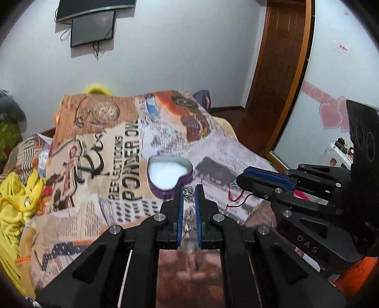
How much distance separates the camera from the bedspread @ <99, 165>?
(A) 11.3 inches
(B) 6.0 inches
(A)
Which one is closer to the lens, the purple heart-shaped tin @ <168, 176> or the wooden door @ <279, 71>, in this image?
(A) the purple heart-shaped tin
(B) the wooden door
(A)
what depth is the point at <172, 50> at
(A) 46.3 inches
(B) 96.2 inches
(A)
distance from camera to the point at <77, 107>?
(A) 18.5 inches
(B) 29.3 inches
(A)
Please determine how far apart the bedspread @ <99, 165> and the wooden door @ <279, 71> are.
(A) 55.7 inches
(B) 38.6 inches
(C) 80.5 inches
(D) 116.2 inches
(C)
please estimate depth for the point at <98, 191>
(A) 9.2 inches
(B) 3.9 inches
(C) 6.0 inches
(A)
